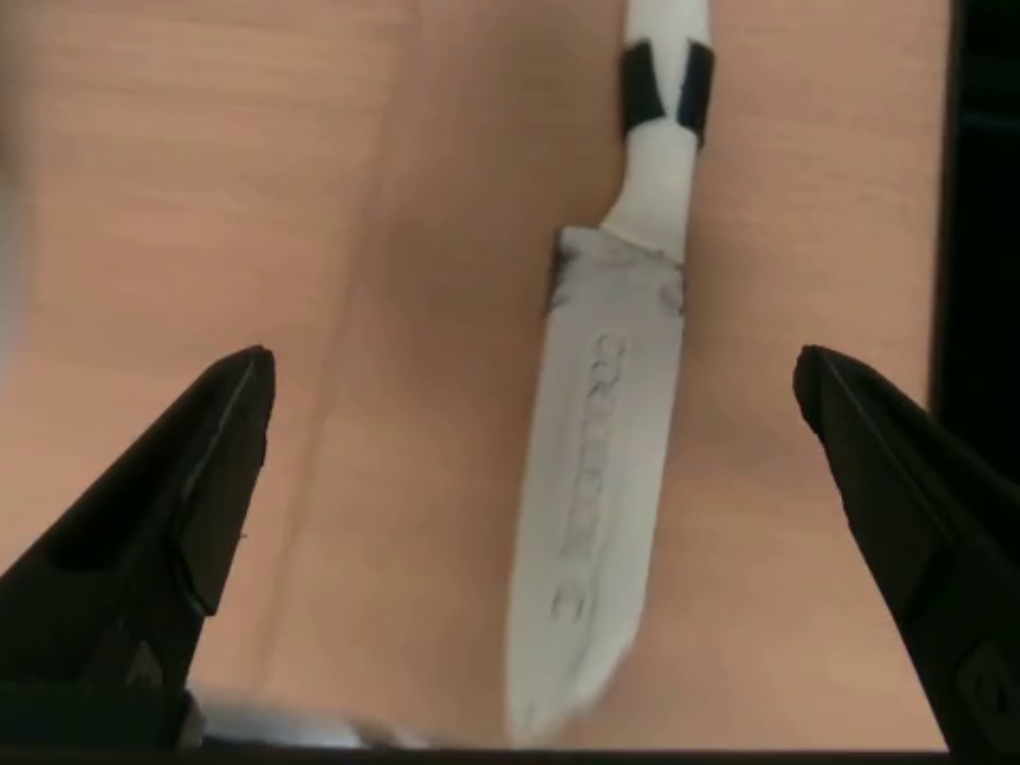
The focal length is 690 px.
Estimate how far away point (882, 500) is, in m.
0.10
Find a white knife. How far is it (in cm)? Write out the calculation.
Location: (615, 309)
Edges: (543, 362), (675, 380)
Size in the image = √((675 - 543)² + (380 - 362)²) = 133 px
Actual size ≈ 4.3 cm
Depth = focal length × actual size / size in the image = 690 × 4.3 / 133 = 22.3 cm
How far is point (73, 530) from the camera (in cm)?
8.4
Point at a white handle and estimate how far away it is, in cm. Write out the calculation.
Location: (668, 56)
Edges: (625, 122), (703, 132)
Size in the image = √((703 - 625)² + (132 - 122)²) = 79 px
Actual size ≈ 2.7 cm
Depth = focal length × actual size / size in the image = 690 × 2.7 / 79 = 23.6 cm
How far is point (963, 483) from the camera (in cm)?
9.1
